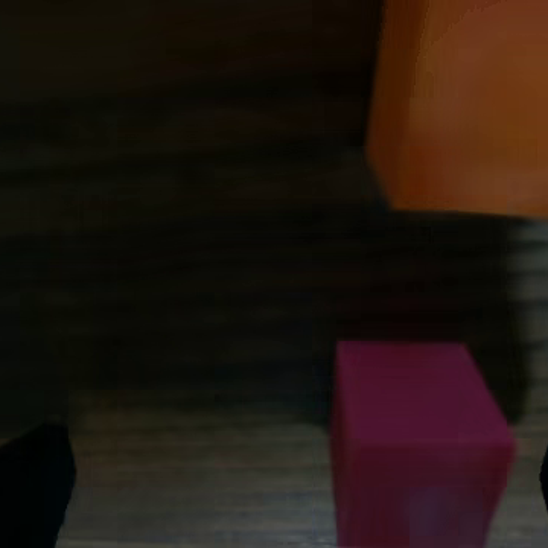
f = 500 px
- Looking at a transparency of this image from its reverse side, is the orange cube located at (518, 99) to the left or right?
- left
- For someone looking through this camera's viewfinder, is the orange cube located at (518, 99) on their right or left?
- right
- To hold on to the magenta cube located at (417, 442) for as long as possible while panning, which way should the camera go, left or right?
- right
